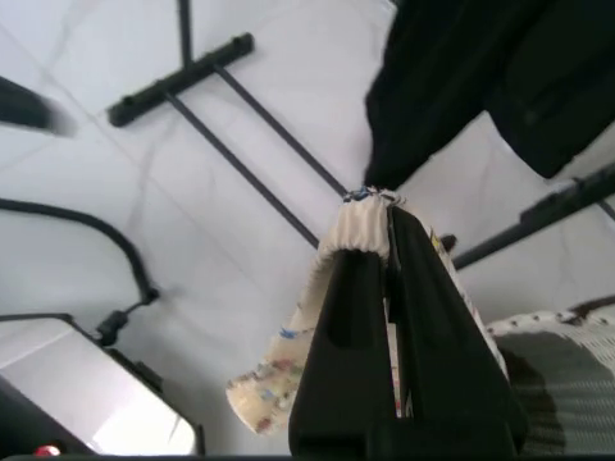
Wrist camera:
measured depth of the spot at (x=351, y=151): 42 inches.
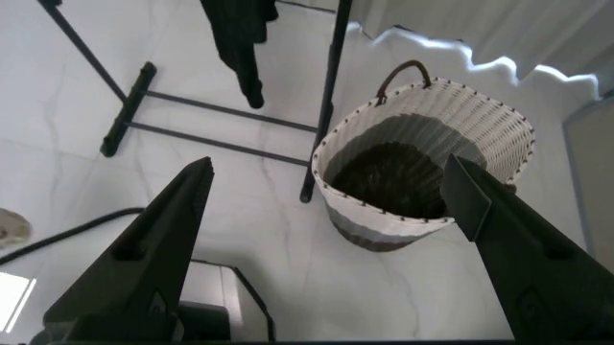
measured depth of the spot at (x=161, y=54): 50 inches.
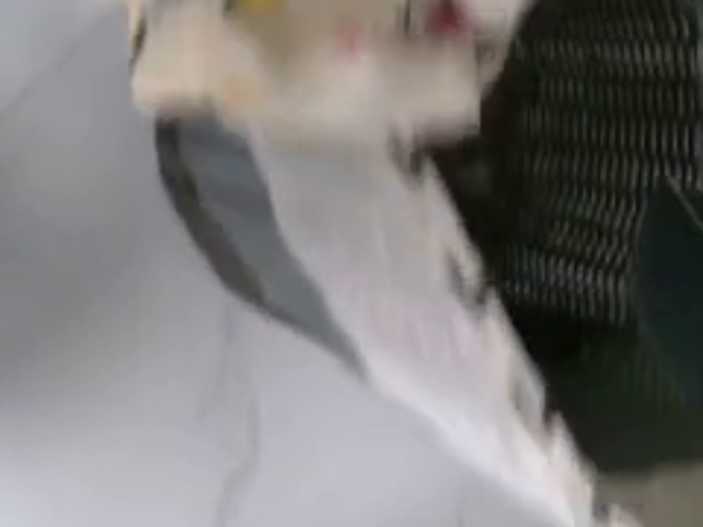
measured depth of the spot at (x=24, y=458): 27 inches.
